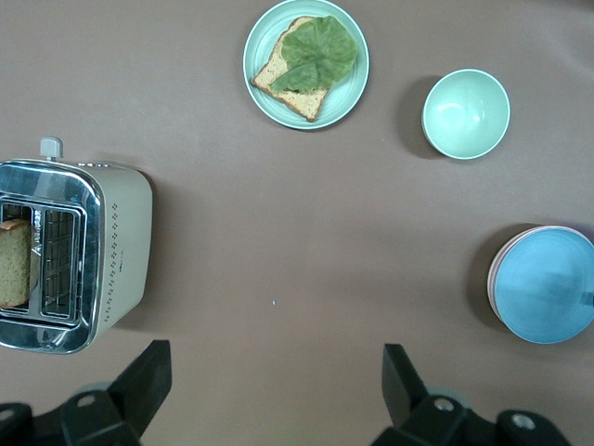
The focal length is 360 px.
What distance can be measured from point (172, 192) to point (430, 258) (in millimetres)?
463

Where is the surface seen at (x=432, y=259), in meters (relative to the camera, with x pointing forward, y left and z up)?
(0.634, -0.233, -0.058)

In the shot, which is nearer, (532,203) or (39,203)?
(39,203)

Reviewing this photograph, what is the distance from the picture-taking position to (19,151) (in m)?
0.60

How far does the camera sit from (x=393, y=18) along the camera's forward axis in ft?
1.89

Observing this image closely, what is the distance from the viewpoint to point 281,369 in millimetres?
662

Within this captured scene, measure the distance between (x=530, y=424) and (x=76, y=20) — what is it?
0.74 meters

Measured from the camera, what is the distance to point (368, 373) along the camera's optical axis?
665mm

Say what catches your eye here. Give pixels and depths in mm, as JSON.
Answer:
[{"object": "blue plate", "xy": [548, 289], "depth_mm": 627}]

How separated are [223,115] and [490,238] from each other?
1.661 feet

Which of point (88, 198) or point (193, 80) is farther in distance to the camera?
point (193, 80)

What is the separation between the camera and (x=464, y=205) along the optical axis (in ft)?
2.04

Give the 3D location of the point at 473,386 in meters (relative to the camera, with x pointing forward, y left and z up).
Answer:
(0.670, -0.327, -0.298)

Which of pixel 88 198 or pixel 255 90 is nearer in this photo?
pixel 88 198

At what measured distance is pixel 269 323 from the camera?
64.9cm

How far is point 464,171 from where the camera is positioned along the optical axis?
0.61 meters

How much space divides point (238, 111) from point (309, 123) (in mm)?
119

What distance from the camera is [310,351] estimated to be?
25.89 inches
